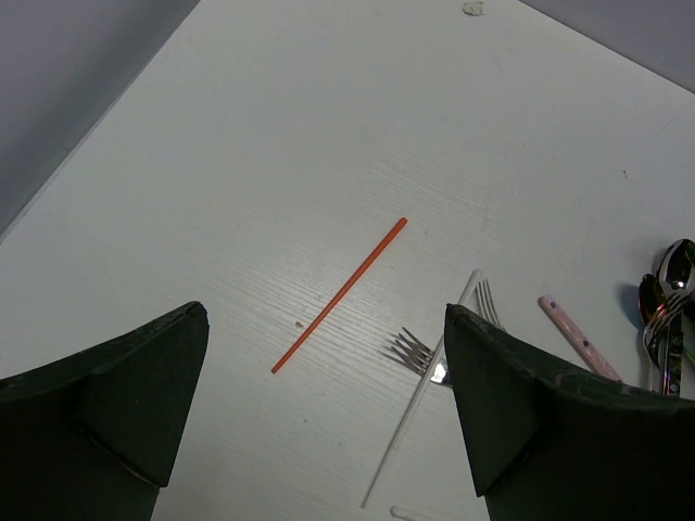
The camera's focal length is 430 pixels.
sensor-to-red chopstick near [342, 293] distance: 384 mm.
closer: pixel [235, 124] or pixel [307, 496]: Pixel [307, 496].
pixel [515, 360] observed depth: 91 mm.
depth separation pixel [314, 385] to pixel [351, 28]: 113 mm.
est. distance pixel [106, 225] to the red chopstick near [342, 293]: 214 mm.
depth of pixel [353, 482]: 343 mm.
measured distance pixel [351, 28] to pixel [353, 482]: 457 mm.
